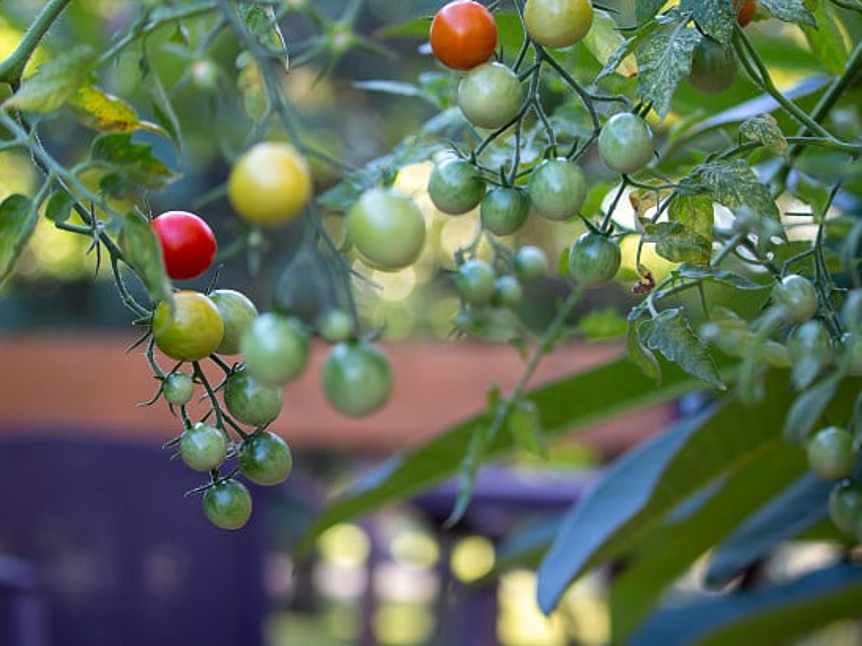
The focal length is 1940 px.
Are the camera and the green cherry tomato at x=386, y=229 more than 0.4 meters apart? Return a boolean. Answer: True
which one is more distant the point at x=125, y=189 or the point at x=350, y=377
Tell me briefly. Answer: The point at x=125, y=189, by depth.
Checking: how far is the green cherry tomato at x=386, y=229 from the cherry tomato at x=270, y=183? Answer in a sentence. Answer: I'd say 0.037 meters.
